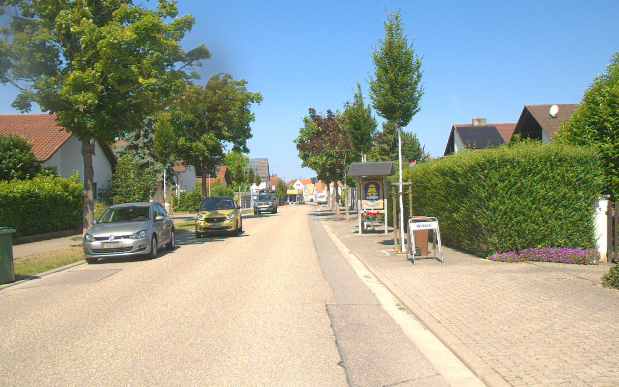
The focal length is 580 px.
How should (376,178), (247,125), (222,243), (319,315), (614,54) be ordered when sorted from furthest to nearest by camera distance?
1. (247,125)
2. (376,178)
3. (222,243)
4. (614,54)
5. (319,315)

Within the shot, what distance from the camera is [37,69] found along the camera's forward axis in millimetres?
19098

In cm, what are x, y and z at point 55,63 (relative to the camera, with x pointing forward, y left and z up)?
(1929, 845, 414)

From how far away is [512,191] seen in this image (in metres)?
12.8

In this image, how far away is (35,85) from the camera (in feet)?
54.3

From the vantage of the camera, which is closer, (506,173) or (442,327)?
(442,327)

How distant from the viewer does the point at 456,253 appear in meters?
14.1

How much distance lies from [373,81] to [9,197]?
14017 mm

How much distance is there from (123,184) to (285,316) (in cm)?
3476

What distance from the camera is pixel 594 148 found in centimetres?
1467

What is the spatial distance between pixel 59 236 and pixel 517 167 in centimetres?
2022

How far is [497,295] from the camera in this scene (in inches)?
337

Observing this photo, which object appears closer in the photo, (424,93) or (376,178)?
(424,93)

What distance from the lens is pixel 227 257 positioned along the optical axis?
1469 cm

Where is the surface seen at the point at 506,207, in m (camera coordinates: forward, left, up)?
(12.71, -4.35, -0.30)

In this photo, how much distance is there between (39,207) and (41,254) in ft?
22.7

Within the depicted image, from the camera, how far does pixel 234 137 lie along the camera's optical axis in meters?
45.0

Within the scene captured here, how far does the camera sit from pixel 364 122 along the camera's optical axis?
24928 mm

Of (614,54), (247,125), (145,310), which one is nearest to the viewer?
(145,310)

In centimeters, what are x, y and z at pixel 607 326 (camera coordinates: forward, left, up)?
(642, -333, -141)

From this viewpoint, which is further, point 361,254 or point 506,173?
point 361,254

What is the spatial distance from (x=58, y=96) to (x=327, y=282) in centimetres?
1167

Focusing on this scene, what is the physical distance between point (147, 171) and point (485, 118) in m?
41.3
